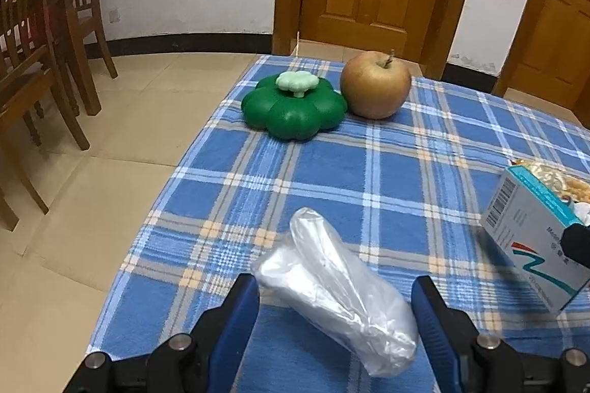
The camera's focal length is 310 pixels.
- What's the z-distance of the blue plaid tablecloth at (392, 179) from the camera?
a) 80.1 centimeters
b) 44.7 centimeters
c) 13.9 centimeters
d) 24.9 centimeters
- d
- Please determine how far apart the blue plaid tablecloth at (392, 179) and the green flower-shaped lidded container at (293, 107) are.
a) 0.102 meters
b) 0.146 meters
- a
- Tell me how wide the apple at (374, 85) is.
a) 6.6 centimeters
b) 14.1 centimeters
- a
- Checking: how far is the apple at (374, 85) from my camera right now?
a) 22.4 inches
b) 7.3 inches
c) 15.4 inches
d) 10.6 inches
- d
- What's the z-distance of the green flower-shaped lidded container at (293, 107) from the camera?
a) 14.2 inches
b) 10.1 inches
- b
